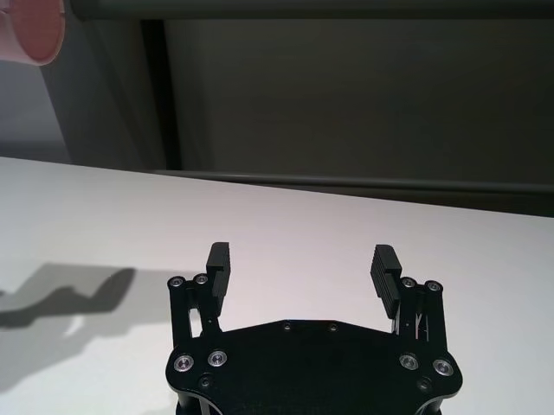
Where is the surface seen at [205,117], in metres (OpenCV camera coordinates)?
(-0.200, -0.256, 0.926)

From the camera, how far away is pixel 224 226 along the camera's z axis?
1.294 feet

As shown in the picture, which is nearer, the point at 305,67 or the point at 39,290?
the point at 39,290

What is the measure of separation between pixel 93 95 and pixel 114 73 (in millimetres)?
100

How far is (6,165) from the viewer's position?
21.72 inches

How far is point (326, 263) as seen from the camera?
1.100 ft

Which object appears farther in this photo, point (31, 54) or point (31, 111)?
point (31, 111)

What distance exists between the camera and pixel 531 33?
737 millimetres

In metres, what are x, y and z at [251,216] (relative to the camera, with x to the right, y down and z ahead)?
(-0.033, 0.006, 0.411)

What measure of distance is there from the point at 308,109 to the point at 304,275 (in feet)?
2.122

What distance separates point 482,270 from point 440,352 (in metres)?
0.257

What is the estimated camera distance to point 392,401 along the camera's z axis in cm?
9.5

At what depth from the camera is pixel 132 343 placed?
256 mm

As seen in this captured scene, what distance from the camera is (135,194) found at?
0.461 meters

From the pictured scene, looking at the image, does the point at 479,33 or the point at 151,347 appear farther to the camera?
the point at 479,33

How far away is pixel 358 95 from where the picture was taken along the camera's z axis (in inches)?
33.31

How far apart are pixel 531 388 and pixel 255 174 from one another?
2.102ft

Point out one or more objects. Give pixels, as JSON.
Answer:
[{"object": "cup", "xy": [34, 29]}]
